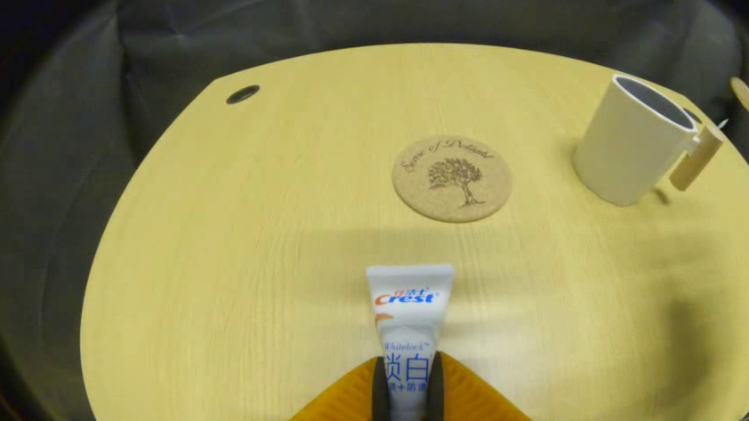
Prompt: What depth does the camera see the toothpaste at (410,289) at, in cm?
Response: Its depth is about 13.8 cm.

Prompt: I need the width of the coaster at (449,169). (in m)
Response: It measures about 0.093 m.

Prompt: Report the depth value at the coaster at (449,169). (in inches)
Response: Maybe 8.5 in.

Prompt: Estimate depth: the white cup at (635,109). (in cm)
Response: 12.9 cm or so.

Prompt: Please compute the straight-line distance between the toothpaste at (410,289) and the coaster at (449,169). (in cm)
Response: I'd say 12.2 cm.

